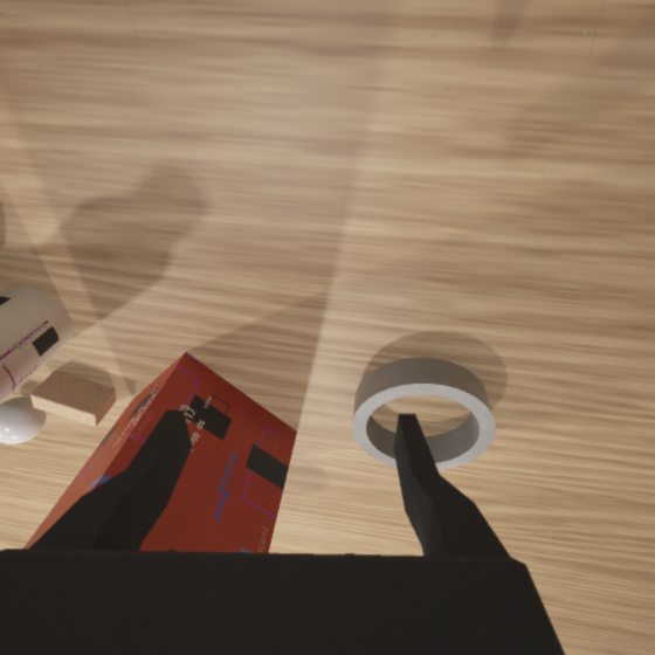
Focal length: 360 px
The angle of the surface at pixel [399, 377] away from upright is 0 deg.
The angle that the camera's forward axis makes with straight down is 38 deg.
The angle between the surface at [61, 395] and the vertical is 0 deg.
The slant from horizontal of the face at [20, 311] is 90 deg.
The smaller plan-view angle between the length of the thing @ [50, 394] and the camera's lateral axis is 20 deg.
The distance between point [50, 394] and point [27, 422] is 5.4cm.
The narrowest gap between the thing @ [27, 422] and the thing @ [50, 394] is 3.1cm.
